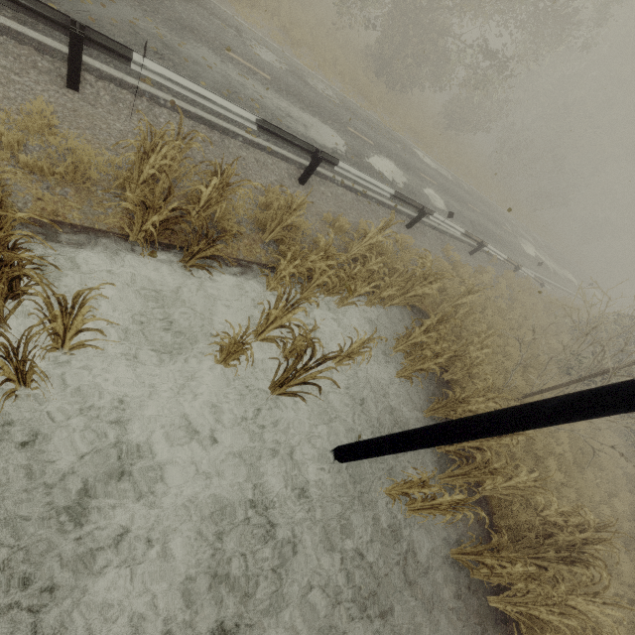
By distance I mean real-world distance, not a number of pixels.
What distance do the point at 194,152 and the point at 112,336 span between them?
444 cm

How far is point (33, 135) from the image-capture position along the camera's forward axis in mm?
4727

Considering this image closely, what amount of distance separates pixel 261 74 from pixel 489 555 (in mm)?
13480

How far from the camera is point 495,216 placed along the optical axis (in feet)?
73.3

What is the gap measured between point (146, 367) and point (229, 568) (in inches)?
111

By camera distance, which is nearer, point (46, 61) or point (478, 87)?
point (46, 61)

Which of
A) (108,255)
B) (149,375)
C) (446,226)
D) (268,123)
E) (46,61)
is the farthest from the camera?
(446,226)

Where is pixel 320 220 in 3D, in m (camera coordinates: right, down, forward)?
(0.09, -2.59, 8.50)

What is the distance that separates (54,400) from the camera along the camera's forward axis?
377cm

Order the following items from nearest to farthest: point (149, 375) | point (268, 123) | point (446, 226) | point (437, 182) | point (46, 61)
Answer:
point (149, 375), point (46, 61), point (268, 123), point (446, 226), point (437, 182)

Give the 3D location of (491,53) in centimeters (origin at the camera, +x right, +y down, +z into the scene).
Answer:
(918, -1394, 1673)

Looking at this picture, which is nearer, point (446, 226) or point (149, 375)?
point (149, 375)

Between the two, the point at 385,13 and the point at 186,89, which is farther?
the point at 385,13

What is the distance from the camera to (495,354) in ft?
35.8

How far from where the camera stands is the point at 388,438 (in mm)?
4645

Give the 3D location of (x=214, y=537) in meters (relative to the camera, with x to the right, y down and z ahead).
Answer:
(-1.30, 2.77, 4.01)

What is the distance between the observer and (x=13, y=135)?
14.1ft

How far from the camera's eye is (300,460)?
17.0ft

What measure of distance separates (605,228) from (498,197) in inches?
1003

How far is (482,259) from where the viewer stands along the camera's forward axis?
632 inches

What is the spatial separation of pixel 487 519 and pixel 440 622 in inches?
76.6
